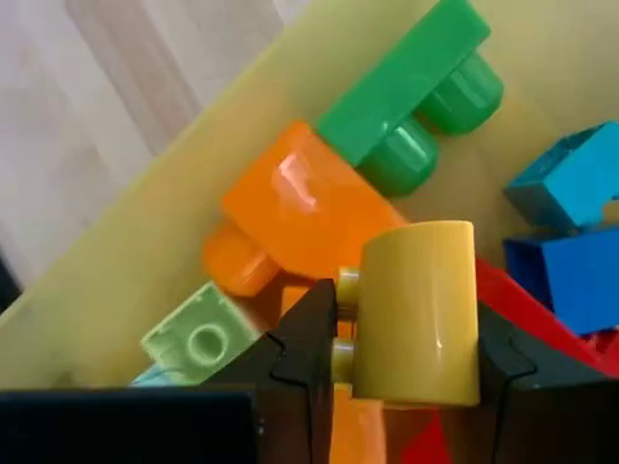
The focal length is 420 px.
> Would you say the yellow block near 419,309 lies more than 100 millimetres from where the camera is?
No
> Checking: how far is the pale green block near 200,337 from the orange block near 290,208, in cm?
Roughly 5.4 centimetres
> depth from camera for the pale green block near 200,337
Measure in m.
Roughly 0.143 metres
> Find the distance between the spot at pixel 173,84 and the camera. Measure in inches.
Roughly 6.6 inches
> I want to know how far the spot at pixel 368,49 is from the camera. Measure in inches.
Roughly 6.4 inches
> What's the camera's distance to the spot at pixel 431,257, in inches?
Roughly 2.9 inches
